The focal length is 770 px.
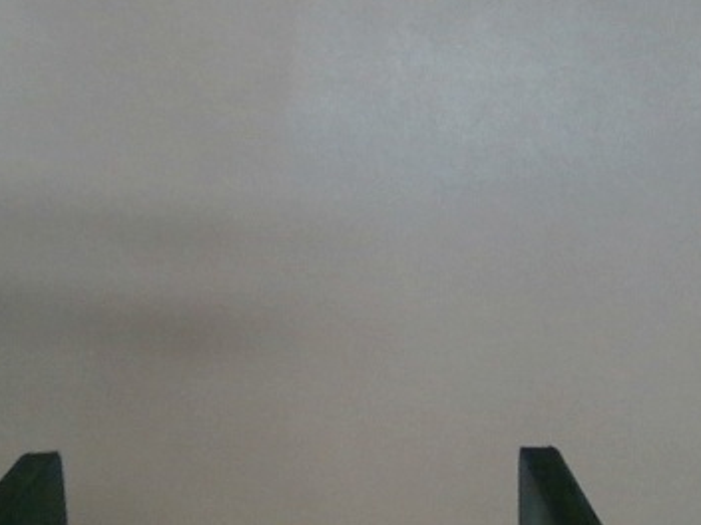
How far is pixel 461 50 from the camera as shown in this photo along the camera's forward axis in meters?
0.594

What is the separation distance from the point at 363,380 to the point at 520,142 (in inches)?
9.00

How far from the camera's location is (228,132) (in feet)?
1.968

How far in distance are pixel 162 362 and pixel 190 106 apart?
206 mm

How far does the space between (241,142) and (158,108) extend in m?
0.071

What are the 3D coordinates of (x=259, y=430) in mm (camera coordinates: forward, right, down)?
(637, -73, 134)

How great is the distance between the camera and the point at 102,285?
0.616 metres

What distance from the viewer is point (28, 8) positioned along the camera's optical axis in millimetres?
582

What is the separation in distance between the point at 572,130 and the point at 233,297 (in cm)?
30.0

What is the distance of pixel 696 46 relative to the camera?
0.597m

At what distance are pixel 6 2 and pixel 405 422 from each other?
45.9cm

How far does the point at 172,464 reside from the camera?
2.099 ft

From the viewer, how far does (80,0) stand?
1.909 ft

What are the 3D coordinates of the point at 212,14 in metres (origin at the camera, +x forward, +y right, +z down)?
(0.586, -0.109, -0.194)

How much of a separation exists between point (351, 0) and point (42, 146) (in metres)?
0.269

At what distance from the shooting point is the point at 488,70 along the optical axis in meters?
0.597

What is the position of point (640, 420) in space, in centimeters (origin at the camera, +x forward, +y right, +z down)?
(64.3, 23.5, 12.8)

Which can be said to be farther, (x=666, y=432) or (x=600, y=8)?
(x=666, y=432)

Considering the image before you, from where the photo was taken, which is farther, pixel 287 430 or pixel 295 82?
pixel 287 430

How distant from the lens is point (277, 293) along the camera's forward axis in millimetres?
620

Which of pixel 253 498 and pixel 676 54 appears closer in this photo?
pixel 676 54
